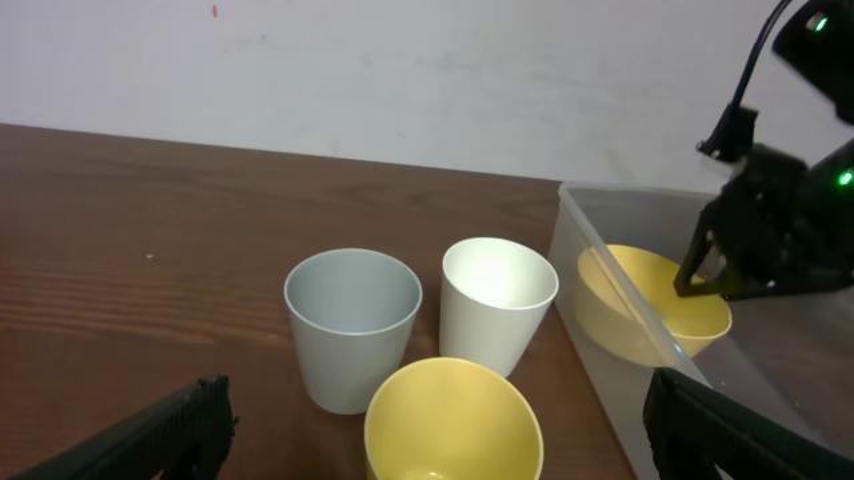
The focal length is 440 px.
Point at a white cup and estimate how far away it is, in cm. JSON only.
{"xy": [499, 282], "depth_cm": 32.2}
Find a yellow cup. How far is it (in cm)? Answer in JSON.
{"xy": [451, 427], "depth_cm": 22.6}
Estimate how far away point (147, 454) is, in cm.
6.8
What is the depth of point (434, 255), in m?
0.43
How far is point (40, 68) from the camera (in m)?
0.52
